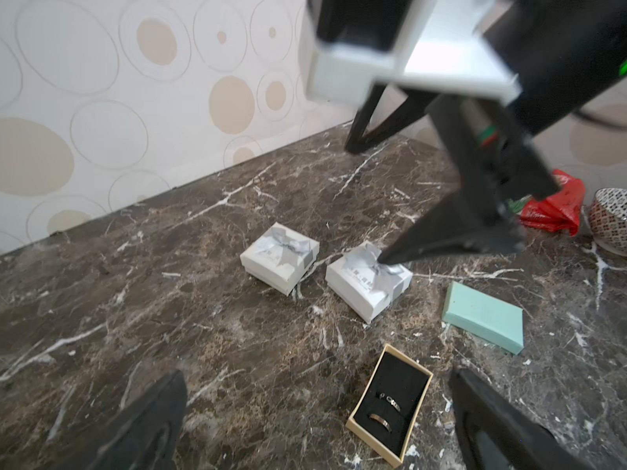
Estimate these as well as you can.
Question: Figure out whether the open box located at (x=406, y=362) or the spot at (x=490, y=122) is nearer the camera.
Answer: the spot at (x=490, y=122)

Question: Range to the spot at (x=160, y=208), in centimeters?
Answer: 45.5 cm

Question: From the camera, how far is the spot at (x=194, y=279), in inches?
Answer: 13.8 in

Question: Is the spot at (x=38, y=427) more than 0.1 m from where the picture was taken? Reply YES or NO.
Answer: YES

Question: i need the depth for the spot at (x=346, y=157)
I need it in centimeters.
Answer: 60.4 cm

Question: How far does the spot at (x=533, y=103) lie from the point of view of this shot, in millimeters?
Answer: 119 mm

